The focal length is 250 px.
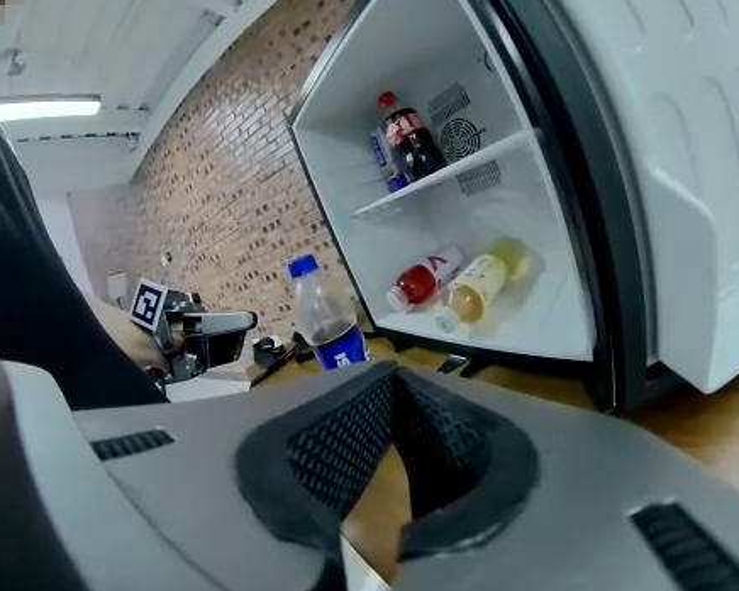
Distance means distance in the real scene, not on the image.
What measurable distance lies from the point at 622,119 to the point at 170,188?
2521mm

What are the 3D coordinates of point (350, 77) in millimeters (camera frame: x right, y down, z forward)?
(-38, -310, 284)

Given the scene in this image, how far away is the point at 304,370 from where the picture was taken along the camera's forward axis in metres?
0.575

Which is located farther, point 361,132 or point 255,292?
point 255,292

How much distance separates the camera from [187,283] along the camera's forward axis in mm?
2052

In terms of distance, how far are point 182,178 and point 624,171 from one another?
7.640 feet

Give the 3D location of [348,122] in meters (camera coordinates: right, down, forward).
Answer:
(-0.049, -0.325, 0.416)

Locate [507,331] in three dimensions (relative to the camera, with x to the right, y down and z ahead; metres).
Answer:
(0.163, 0.049, 0.285)

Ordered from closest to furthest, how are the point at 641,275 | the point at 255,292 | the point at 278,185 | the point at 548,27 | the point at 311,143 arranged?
the point at 548,27, the point at 641,275, the point at 311,143, the point at 278,185, the point at 255,292

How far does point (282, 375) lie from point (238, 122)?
58.37 inches

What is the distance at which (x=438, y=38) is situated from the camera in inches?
8.87

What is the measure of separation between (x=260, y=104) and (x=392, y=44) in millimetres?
1348

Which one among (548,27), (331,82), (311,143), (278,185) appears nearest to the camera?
(548,27)

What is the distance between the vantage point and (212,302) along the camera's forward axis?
196.8 centimetres

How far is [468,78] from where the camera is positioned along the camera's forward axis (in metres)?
0.289

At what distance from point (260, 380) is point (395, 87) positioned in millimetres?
702

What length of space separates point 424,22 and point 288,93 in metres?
1.233

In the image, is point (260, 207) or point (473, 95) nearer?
point (473, 95)

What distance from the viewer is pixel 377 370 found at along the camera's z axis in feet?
0.343

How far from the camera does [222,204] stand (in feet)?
5.021

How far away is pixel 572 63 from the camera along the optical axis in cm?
7.0

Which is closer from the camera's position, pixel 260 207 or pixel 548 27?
pixel 548 27

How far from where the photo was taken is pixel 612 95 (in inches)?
2.68
